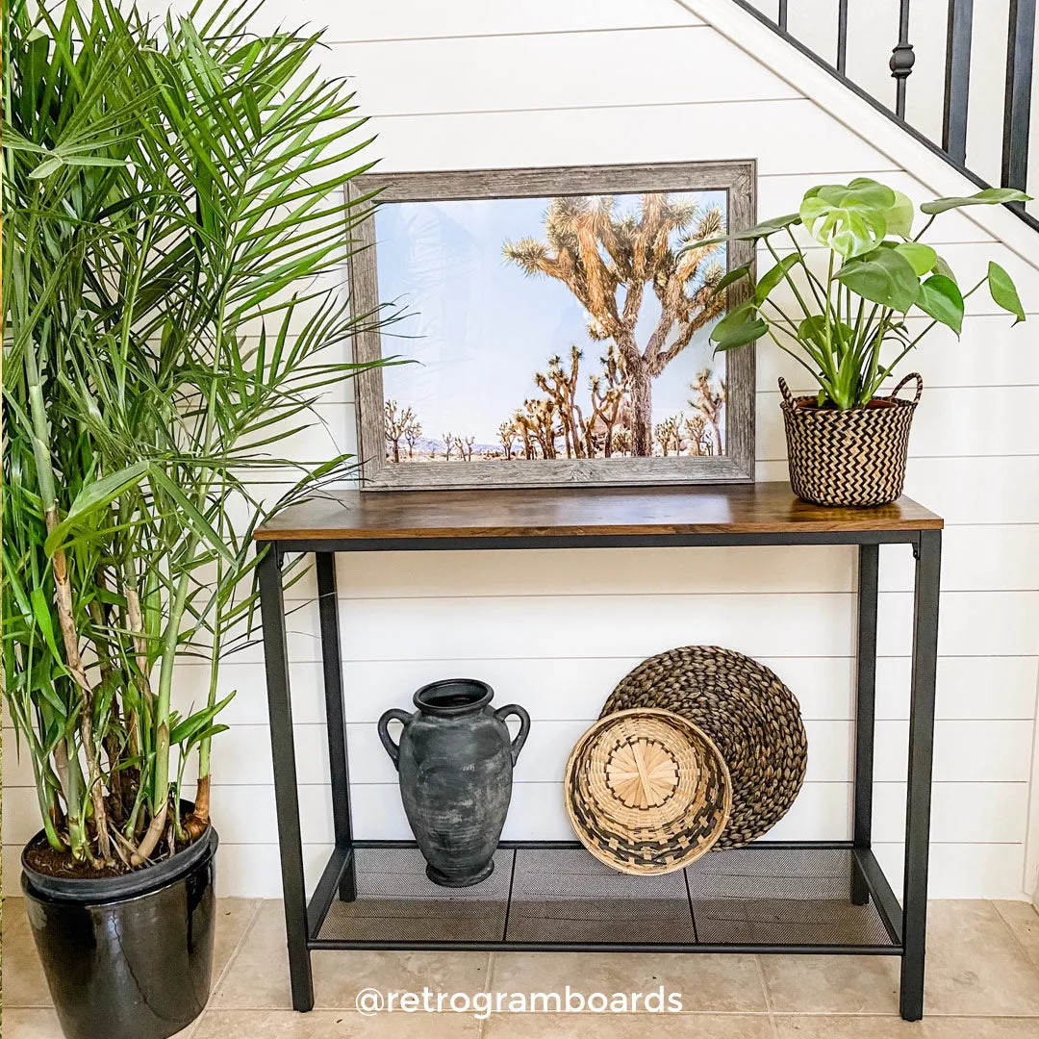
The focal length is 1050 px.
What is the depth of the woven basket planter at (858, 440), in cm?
162.7
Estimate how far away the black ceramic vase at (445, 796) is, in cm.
186.2
